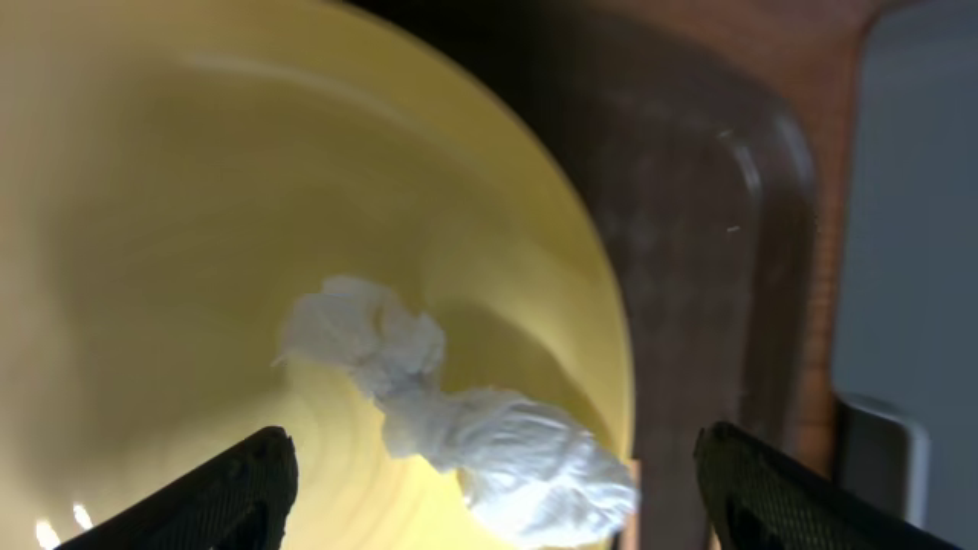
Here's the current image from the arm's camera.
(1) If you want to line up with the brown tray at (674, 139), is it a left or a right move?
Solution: Should be right.
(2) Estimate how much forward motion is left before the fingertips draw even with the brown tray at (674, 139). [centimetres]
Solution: Something like 9.5 cm.
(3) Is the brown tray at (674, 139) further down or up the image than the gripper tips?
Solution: In the image, the brown tray at (674, 139) appears further up.
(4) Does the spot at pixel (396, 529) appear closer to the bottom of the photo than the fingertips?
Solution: Yes.
